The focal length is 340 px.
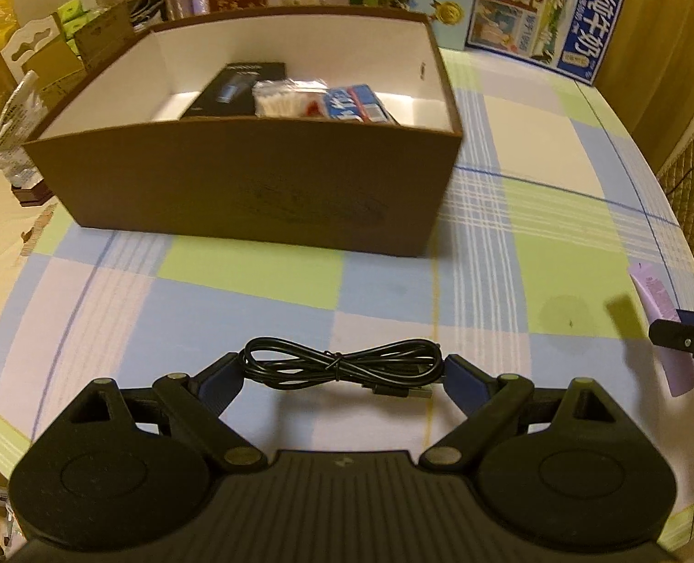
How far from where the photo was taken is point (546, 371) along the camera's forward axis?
212 mm

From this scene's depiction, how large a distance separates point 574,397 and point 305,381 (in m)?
0.11

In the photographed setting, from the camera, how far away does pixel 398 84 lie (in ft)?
1.18

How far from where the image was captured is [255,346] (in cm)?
15.0

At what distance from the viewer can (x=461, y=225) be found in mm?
278

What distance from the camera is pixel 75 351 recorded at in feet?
0.67

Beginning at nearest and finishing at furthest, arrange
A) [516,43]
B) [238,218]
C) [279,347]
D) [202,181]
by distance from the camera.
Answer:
[279,347]
[202,181]
[238,218]
[516,43]

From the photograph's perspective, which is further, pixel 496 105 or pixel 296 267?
pixel 496 105

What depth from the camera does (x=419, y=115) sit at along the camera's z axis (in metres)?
0.32

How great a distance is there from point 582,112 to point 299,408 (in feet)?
1.91

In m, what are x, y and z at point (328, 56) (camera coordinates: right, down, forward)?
(-0.020, -0.261, 0.334)

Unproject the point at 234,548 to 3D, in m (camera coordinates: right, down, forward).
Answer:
(-0.016, 0.040, 0.037)

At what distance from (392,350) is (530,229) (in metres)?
0.21

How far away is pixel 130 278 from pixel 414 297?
22.7 centimetres

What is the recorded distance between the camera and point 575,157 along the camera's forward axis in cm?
34.1

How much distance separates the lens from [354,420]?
19.7cm

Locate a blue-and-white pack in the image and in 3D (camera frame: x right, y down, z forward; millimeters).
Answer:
(355,104), at (8, -159, 278)

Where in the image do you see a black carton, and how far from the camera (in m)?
(235, 92), 0.300 m

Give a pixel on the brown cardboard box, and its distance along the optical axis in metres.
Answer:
[260, 186], 0.206 metres

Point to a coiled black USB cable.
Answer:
[343, 367]

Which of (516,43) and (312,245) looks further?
(516,43)

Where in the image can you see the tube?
[678, 370]
